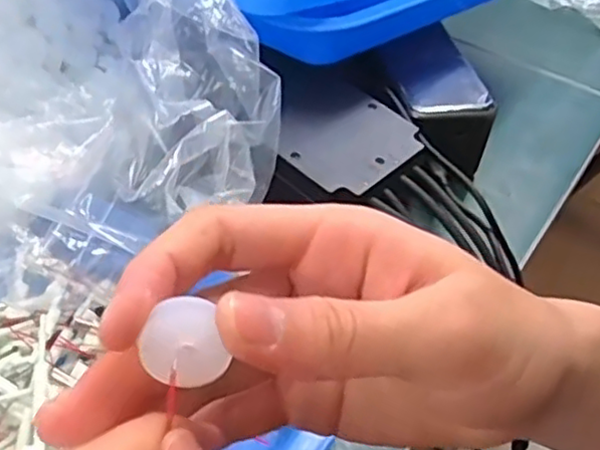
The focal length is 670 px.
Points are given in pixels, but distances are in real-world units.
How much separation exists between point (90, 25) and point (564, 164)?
0.314 metres

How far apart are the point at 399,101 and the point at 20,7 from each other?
0.237m

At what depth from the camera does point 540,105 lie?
475 mm

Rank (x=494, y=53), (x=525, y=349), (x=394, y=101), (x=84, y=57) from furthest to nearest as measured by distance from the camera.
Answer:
(x=494, y=53), (x=84, y=57), (x=394, y=101), (x=525, y=349)

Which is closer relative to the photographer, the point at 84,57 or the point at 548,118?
the point at 84,57

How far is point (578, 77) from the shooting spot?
501 mm

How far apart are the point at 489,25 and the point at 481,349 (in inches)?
16.76

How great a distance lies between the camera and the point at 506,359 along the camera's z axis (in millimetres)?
163

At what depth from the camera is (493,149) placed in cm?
43.4

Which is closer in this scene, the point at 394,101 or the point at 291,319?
the point at 291,319

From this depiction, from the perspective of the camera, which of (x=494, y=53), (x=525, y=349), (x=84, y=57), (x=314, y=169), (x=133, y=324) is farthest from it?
(x=494, y=53)

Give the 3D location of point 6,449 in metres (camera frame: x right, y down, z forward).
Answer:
(-0.106, 0.082, 0.240)

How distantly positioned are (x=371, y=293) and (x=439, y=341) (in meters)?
0.025

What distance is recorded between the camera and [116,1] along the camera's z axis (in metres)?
0.420

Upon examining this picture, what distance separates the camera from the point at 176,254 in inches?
6.14

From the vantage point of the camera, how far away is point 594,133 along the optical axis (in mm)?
459

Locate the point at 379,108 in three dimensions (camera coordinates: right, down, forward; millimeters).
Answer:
(43, -63, 365)

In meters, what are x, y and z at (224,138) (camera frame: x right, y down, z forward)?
(-0.033, -0.038, 0.289)

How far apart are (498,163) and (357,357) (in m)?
0.304

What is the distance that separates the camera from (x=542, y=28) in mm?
548

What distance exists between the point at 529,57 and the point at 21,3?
0.359 m

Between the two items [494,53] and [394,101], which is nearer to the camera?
[394,101]

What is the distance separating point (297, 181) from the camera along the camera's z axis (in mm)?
324
